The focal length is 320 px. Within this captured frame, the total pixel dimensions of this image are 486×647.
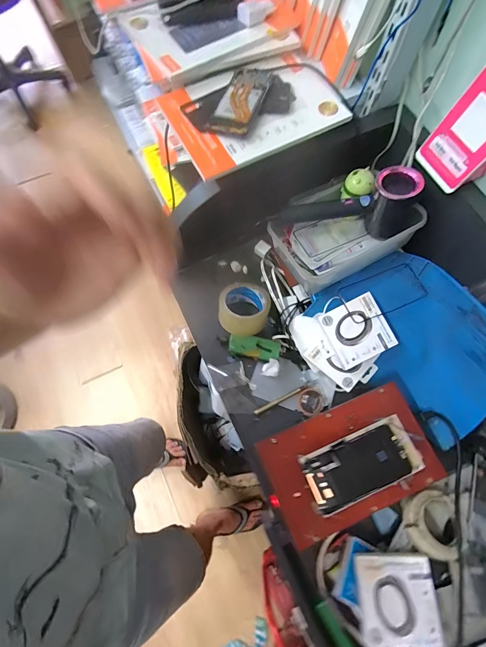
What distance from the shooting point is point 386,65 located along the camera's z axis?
0.500 metres

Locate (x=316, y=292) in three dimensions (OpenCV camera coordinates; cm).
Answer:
(13.7, -5.9, 59.4)

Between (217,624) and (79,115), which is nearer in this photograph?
(217,624)

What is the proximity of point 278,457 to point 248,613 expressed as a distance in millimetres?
1053

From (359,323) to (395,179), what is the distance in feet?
0.832

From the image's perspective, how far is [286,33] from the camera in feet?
1.793

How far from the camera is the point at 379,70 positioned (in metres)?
0.503

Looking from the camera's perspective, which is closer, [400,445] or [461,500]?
[400,445]

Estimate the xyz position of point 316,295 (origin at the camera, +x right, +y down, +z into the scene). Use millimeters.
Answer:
(139, -54, 599)

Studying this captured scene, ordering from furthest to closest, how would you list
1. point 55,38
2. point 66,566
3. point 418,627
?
1. point 55,38
2. point 418,627
3. point 66,566

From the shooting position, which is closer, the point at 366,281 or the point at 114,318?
the point at 366,281

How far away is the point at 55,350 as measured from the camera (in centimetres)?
135.1

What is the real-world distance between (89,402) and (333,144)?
4.413 feet

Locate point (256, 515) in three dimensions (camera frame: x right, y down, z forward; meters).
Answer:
(0.052, 0.726, 1.197)

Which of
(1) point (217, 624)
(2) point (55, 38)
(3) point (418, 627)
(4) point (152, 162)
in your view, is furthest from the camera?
(2) point (55, 38)

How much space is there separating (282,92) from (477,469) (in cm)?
71.2

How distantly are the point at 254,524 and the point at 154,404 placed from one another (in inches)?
24.65

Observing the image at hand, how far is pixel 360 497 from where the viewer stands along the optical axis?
1.432 ft

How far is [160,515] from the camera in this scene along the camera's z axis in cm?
120.3

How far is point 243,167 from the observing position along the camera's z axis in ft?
1.632

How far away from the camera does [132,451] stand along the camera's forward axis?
648 millimetres

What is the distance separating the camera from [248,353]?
61.5cm

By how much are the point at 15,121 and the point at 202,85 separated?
2038mm
